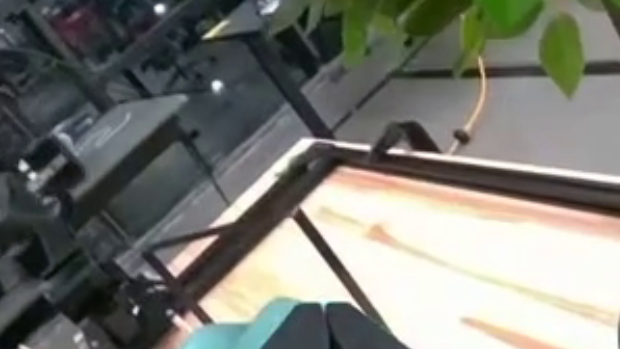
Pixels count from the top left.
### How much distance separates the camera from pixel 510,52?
3.149m.

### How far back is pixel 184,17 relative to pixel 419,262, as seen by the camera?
3.611m.

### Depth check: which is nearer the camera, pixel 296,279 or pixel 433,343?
Pixel 433,343.

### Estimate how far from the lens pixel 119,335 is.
0.867m.

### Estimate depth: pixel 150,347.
0.868m.

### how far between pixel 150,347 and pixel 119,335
0.045m.

